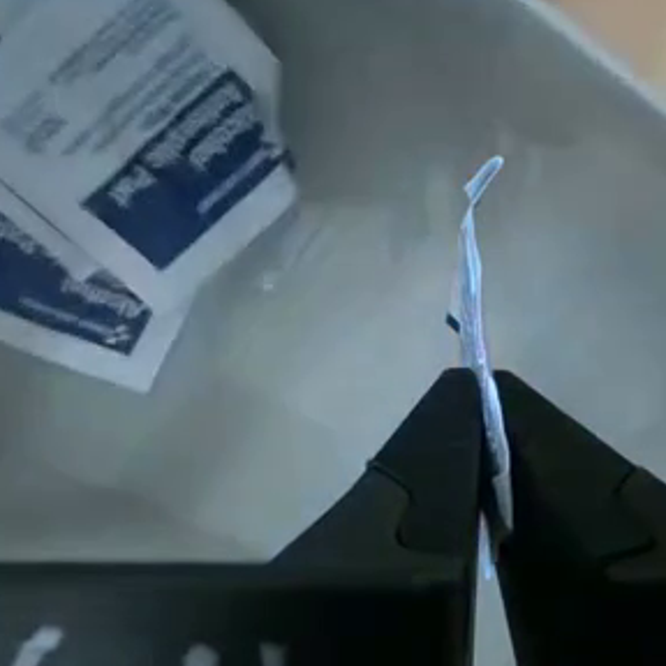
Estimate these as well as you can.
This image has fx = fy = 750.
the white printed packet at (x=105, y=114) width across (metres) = 0.053
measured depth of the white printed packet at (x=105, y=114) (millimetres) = 127
